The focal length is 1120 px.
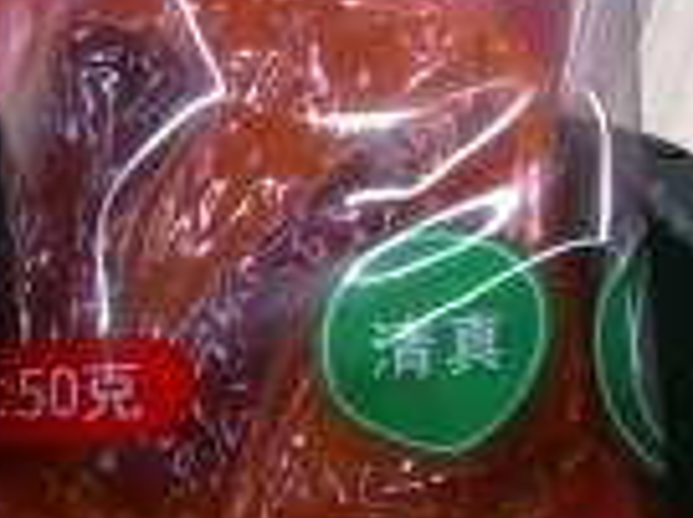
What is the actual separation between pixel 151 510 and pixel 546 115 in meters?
0.04

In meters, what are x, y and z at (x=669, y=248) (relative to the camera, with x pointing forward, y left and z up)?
(0.086, -0.023, 0.001)

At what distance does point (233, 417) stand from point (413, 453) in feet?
0.04

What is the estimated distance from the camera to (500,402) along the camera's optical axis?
0.271ft

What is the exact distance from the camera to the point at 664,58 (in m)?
0.22

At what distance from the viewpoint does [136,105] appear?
0.09 meters

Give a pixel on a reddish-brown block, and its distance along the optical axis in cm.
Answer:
[228, 187], 8.3 cm

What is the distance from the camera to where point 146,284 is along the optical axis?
83mm

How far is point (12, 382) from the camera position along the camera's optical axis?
8.1 cm

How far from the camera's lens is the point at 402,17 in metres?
0.09

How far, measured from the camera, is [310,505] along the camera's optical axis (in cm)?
8.2

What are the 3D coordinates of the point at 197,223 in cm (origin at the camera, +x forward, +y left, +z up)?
(8.3, 1.1, 0.3)

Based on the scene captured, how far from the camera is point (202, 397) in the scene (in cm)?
8.2

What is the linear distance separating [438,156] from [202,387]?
0.02 meters

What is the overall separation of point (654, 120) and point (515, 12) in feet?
0.42
